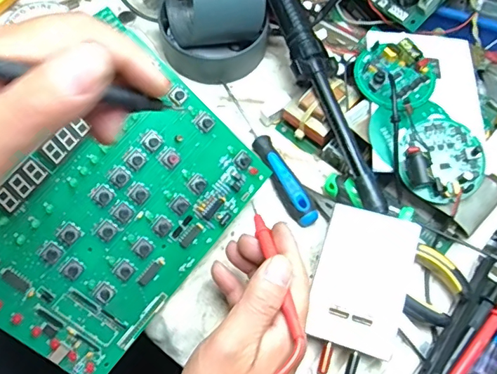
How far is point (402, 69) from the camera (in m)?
0.42
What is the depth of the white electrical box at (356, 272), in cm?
37.0
